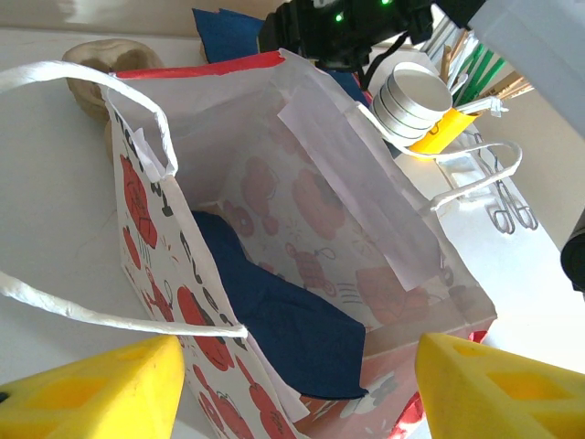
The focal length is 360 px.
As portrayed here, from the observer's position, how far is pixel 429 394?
0.086 m

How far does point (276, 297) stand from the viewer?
0.270m

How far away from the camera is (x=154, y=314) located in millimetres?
311

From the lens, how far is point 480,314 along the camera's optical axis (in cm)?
18.7

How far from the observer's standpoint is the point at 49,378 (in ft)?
0.227

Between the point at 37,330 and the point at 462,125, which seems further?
the point at 462,125

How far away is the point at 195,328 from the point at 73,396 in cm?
5.1

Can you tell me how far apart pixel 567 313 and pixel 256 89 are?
0.628 m

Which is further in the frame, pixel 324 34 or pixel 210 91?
pixel 324 34

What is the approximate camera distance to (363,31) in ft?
1.114

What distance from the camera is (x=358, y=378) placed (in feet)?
0.726

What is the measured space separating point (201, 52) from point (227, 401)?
0.529 meters

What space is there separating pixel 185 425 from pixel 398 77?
0.449 m

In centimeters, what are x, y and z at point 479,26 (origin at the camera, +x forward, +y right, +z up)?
(26.7, 14.0, 14.5)

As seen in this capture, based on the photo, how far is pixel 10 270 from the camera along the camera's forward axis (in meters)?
0.344

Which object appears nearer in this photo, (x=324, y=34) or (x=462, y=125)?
(x=324, y=34)

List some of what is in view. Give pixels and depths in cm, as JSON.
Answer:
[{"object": "bag", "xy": [283, 320], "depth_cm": 25.5}]

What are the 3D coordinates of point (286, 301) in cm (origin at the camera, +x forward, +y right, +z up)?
(27.1, -0.5, -6.2)
